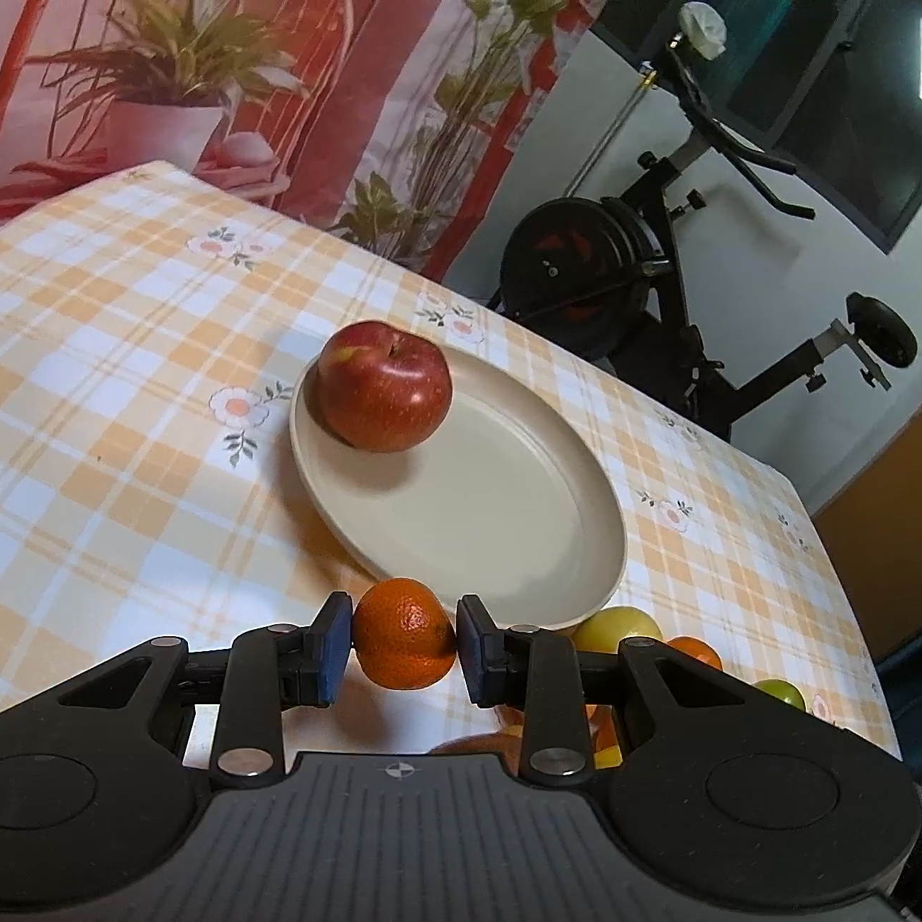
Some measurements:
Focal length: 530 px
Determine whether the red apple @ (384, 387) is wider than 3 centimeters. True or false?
true
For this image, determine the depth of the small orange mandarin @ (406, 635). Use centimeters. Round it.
14 centimeters
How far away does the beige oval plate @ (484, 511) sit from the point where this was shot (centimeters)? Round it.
28 centimeters
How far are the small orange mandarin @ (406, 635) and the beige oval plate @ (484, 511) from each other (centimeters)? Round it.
15 centimeters
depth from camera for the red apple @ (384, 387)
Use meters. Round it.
0.23 meters
